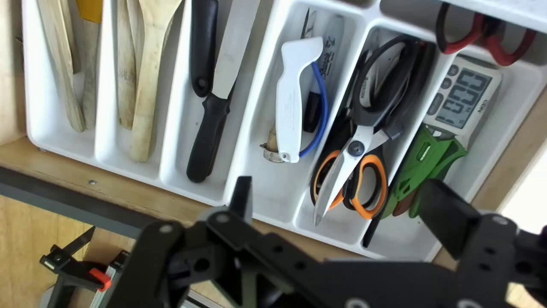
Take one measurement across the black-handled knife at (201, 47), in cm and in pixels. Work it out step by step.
Actual size: about 2.9 cm
Edges: (190, 47), (215, 48)
Apparent size = sqrt((215 - 190)^2 + (48 - 47)^2) = 25 px
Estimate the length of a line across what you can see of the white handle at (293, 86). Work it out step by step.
Actual size: about 13.3 cm
Edges: (279, 153), (304, 39)
Apparent size = sqrt((304 - 279)^2 + (153 - 39)^2) = 117 px
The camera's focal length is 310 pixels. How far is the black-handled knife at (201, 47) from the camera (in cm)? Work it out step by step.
Depth = focal length * actual size / apparent size = 310 * 2.9 / 25 = 36.0 cm
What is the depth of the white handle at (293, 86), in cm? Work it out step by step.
Depth = focal length * actual size / apparent size = 310 * 13.3 / 117 = 35.2 cm
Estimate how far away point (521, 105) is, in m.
0.33
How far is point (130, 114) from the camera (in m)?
0.42
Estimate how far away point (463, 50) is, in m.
0.32
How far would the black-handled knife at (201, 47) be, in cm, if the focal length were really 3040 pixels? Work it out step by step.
Depth = focal length * actual size / apparent size = 3040 * 2.9 / 25 = 352.6 cm
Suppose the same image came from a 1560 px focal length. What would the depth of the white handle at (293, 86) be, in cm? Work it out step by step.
Depth = focal length * actual size / apparent size = 1560 * 13.3 / 117 = 177.3 cm
